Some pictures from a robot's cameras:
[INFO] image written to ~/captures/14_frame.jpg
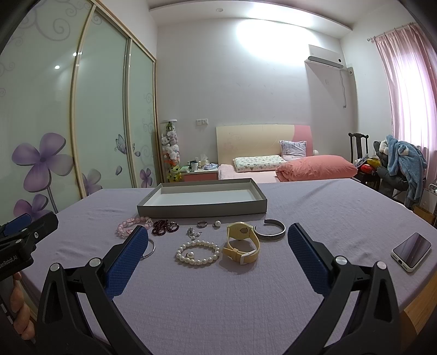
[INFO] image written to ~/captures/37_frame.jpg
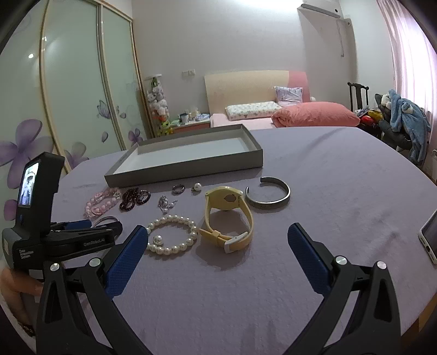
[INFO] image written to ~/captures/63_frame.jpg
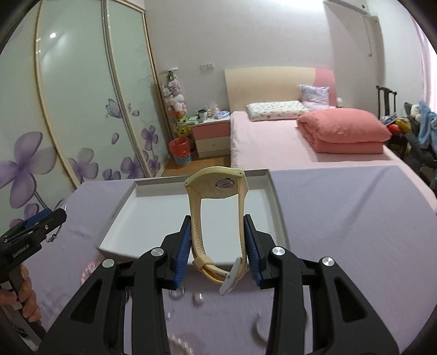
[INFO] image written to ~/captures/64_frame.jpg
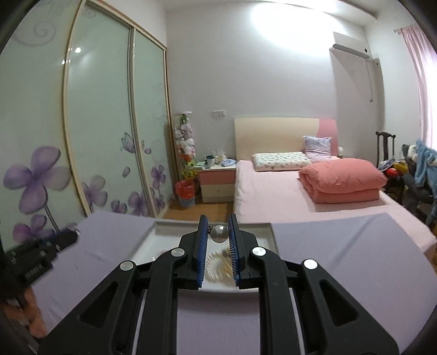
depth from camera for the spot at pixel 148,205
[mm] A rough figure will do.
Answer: 1674 mm
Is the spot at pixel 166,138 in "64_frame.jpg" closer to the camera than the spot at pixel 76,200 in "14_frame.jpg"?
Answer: no
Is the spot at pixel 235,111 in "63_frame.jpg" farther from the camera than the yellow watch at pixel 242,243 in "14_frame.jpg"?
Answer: yes
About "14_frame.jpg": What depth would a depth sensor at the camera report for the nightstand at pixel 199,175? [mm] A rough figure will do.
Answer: 2173 mm
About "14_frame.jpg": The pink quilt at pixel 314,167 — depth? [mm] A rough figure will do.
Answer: 1235 mm
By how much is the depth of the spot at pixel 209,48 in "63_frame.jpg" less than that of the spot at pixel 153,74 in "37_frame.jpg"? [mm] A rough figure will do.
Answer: 270 mm
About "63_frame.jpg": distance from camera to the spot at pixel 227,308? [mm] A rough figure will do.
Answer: 165 mm
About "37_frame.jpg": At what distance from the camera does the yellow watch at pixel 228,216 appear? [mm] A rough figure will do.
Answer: 213 mm
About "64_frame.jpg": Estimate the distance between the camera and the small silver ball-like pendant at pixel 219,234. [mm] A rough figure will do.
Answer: 118 mm
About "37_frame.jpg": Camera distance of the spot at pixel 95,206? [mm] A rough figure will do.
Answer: 270 mm
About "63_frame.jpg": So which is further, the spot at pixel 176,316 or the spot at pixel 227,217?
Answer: the spot at pixel 227,217
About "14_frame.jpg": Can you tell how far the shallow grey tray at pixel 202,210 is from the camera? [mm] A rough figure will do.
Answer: 390 mm
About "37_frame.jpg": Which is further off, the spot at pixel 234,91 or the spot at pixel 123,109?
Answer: the spot at pixel 234,91
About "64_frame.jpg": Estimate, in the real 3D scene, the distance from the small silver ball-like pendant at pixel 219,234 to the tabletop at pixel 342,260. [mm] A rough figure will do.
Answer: 352 mm
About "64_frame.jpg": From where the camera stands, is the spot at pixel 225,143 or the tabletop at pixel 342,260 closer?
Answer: the tabletop at pixel 342,260
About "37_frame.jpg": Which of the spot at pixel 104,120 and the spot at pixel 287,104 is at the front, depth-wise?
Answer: the spot at pixel 104,120
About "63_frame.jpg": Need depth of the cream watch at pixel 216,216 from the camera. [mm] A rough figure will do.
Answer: 304 mm
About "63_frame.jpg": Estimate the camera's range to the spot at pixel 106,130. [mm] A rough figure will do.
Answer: 1108 mm
